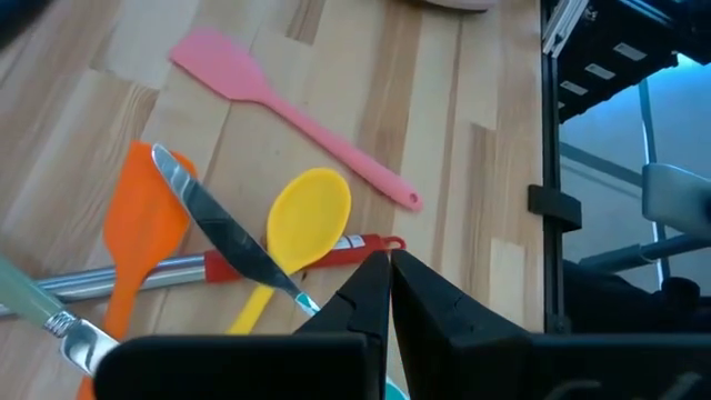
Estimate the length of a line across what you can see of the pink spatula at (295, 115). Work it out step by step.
Actual span: about 20.7 cm
Edge pixels: (184, 39), (420, 201)
Apparent span = sqrt((420 - 184)^2 + (201 - 39)^2) = 286 px
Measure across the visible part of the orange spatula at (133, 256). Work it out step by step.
Actual span: about 8.2 cm
Edge pixels: (108, 332), (161, 177)
Apparent span = sqrt((161 - 108)^2 + (332 - 177)^2) = 164 px
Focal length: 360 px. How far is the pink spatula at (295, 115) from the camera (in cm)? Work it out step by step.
Depth = focal length * actual span / apparent span = 360 * 20.7 / 286 = 26.1 cm
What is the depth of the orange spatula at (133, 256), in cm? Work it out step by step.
Depth = focal length * actual span / apparent span = 360 * 8.2 / 164 = 18.0 cm
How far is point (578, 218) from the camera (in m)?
0.323
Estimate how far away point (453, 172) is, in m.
0.302
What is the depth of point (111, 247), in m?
0.183
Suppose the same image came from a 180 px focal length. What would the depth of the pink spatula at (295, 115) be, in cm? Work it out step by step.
Depth = focal length * actual span / apparent span = 180 * 20.7 / 286 = 13.0 cm
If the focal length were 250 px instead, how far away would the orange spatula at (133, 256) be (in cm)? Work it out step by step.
Depth = focal length * actual span / apparent span = 250 * 8.2 / 164 = 12.5 cm
